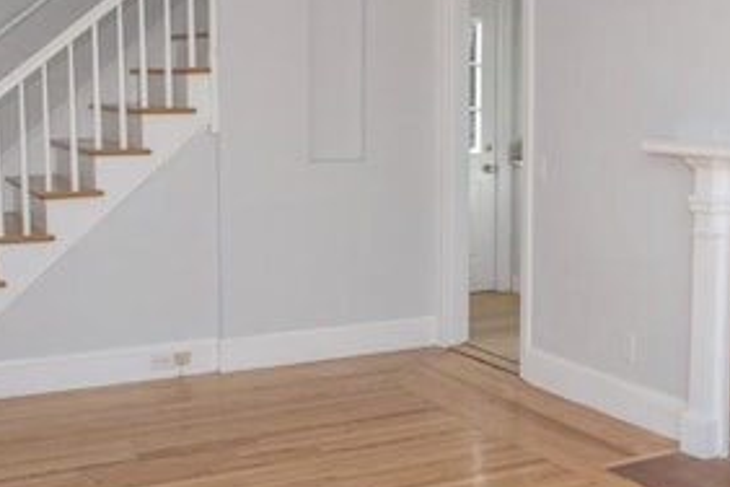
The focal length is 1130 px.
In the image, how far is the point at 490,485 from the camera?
13.4ft

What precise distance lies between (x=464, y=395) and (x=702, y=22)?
207 centimetres

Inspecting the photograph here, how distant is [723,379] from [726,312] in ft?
0.87

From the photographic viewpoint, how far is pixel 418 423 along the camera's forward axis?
4.89 meters

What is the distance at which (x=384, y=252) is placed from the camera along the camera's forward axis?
620 centimetres

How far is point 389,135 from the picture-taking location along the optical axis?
242 inches

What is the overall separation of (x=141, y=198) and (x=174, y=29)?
1.31 metres

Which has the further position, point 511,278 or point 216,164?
point 511,278

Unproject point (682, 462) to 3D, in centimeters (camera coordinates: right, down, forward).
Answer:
(121, 84, 423)

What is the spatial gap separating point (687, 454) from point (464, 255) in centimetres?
224

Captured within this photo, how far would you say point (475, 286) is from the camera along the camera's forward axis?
8.07 metres

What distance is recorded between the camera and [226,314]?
5886 millimetres

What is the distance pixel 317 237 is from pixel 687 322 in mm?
2250

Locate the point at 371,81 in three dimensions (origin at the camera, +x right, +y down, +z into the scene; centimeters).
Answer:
(4, -86, 606)

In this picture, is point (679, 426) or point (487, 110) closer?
point (679, 426)

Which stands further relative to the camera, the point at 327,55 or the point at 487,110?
the point at 487,110

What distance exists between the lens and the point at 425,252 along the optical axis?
630 centimetres

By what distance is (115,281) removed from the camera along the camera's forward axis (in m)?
5.67

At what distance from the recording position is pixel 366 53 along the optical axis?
603 centimetres

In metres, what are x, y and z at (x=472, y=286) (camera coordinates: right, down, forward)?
(0.77, 0.30, 8.05)

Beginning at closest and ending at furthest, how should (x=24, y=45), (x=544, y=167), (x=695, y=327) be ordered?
1. (x=695, y=327)
2. (x=544, y=167)
3. (x=24, y=45)

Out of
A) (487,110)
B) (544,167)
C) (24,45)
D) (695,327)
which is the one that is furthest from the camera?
(487,110)

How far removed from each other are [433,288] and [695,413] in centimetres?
225
